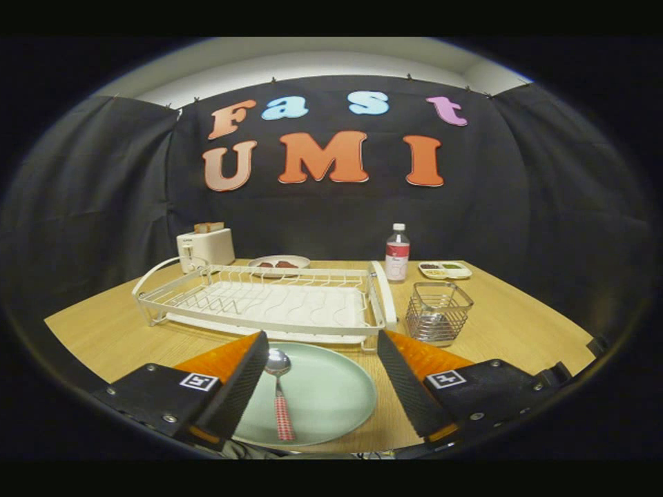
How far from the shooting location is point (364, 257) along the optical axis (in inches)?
33.61

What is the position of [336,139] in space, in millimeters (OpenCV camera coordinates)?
(27, -485, 779)

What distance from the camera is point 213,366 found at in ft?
0.282

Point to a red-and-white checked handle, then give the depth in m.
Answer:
(280, 402), 0.169 m

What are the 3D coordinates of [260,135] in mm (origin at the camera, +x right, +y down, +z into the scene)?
(-289, -556, 816)

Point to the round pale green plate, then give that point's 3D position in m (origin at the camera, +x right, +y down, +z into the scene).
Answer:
(331,394), at (0.003, 0.179, 0.195)

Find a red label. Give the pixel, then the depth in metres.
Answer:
(397,252), 0.554 metres

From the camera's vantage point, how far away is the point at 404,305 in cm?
44.3

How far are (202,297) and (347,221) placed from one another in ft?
1.897

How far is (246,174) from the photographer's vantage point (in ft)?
2.812

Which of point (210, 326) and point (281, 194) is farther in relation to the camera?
point (281, 194)

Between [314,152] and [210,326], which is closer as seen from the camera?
[210,326]

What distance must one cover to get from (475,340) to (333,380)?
0.800 feet

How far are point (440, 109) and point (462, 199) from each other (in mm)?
458

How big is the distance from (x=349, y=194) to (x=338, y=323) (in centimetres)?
58.7

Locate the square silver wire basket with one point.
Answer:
[438,312]

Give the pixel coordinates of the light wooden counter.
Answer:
(510,331)

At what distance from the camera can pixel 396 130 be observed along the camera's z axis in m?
0.739

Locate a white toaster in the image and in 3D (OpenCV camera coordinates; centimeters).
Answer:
(205, 248), at (-37.5, -0.2, 60.2)

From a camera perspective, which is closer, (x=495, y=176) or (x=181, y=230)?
(x=495, y=176)

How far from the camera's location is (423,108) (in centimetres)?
69.8

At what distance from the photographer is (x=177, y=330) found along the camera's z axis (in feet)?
1.005

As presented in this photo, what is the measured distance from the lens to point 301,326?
264 millimetres
